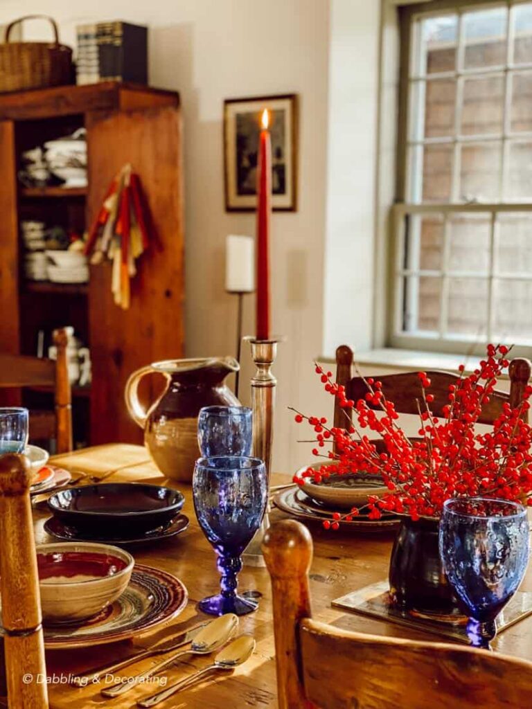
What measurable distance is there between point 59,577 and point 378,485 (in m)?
0.63

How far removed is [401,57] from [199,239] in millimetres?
979

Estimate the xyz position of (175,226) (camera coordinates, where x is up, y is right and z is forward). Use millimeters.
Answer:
(435, -306, 3305)

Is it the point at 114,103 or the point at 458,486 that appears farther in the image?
the point at 114,103

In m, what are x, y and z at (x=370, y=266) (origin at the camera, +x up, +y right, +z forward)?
(0.32, 0.38, 3.53)

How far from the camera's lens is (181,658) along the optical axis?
3.41 ft

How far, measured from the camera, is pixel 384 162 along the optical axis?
3.50 metres

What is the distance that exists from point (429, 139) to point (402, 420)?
107 cm

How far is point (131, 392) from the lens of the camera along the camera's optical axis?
1.89 meters

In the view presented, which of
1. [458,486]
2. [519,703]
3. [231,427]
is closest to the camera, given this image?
[519,703]

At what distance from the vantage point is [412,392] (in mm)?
1969

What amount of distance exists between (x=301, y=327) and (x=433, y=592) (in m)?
2.30

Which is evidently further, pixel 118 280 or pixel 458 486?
pixel 118 280

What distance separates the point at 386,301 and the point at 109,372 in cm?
104

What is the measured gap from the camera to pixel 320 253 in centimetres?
333

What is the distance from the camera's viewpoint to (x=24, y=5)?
4.17 m

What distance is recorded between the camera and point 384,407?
1180mm

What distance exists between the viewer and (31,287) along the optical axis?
385cm

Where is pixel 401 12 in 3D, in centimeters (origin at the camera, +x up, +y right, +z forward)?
(122, 48, 346)

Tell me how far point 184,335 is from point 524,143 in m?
1.40

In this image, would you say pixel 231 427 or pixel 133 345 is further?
pixel 133 345

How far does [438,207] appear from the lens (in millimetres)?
3445

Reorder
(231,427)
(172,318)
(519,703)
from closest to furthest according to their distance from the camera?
(519,703)
(231,427)
(172,318)
